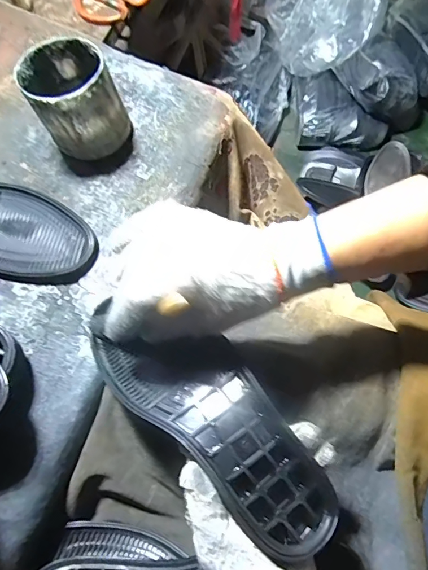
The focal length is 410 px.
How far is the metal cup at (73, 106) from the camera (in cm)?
45.7
